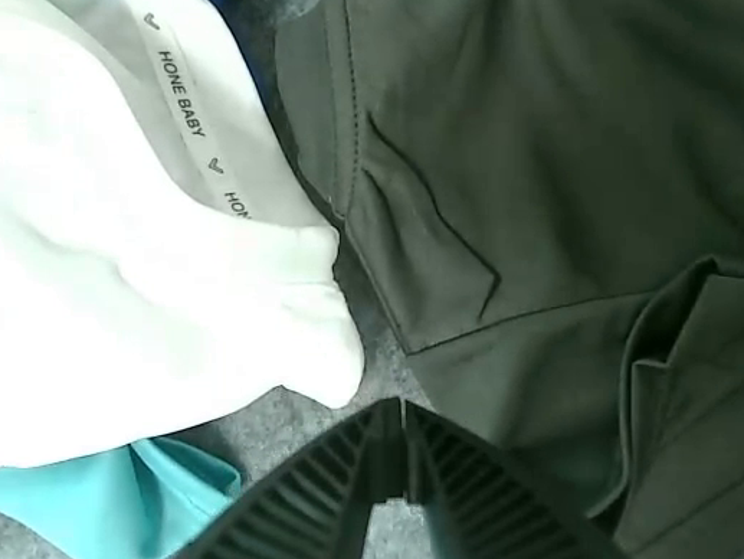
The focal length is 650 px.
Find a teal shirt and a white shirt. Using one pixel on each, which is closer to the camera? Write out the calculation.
Teal shirt: pixel (125, 509), depth ≈ 23.3 cm
White shirt: pixel (110, 234), depth ≈ 18.5 cm
Depths: 18.5 < 23.3
Closer to the camera: white shirt
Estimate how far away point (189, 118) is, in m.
0.207
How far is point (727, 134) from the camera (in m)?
0.200
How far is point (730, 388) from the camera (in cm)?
20.2
